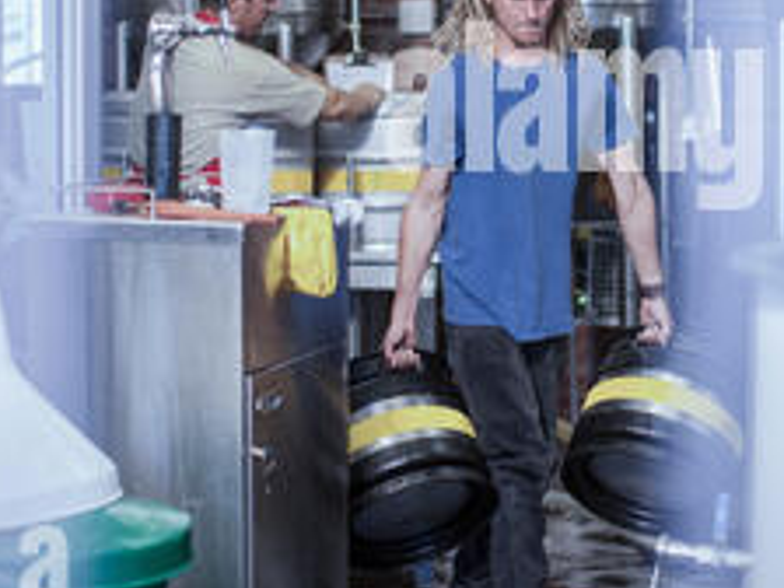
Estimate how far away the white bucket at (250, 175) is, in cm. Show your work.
Edges: (247, 126), (247, 213)
Real size ≈ 14.4 cm
Size in the image = 213 − 126 = 87 px
Focal length ≈ 2080 px
Distance from the camera = focal length × real size ÷ size in the image = 2080 × 14.4 ÷ 87 = 344.3 cm
